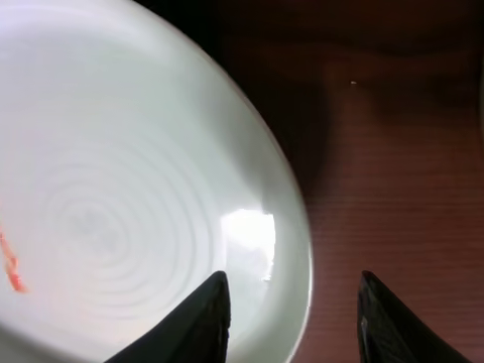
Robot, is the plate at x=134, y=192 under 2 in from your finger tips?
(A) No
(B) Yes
(A) No
